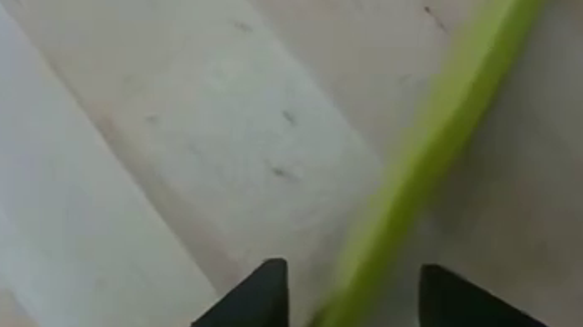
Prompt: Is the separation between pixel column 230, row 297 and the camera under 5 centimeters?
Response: No.

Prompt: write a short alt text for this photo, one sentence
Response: a blurry close-up of a long yellow-green object between two dark gripper tips, above a pale surface with small dark specks.

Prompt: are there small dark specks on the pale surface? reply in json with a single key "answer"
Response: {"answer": "yes"}

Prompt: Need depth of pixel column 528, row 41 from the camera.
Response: 10.6 centimeters.

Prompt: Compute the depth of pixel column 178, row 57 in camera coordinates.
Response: 12.5 centimeters.

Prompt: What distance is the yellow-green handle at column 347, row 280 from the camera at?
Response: 10.5 centimeters.

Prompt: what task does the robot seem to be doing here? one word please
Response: sweeping

